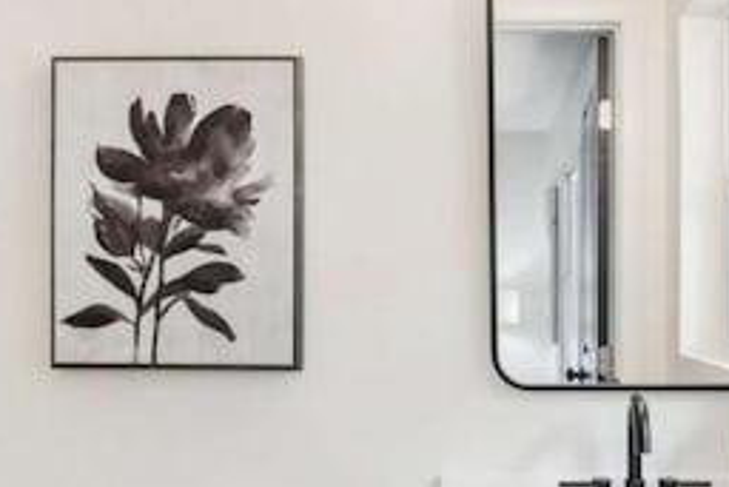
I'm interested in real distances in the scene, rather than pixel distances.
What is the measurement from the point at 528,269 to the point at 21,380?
87 cm

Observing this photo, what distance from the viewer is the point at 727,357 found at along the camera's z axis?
1636 millimetres

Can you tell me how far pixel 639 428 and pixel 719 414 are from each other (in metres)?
0.20

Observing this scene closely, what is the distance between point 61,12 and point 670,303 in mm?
1127

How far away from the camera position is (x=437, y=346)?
1.68m

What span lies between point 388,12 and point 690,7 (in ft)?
1.64

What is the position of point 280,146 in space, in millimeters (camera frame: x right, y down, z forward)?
(-135, -158, 1703)

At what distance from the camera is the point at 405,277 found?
169cm

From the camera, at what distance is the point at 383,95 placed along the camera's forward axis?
1.71 meters

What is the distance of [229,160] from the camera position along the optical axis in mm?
1709

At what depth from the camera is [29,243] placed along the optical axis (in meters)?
1.76

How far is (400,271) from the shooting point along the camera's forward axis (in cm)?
170

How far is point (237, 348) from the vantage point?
66.7 inches

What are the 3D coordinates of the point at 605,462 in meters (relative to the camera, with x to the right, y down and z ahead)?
(0.40, 0.37, 1.65)

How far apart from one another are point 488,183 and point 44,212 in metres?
0.75

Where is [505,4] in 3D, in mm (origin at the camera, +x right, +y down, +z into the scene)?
(236, -393, 1682)

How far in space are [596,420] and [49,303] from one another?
0.93 metres

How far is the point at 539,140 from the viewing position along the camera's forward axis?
5.45 ft
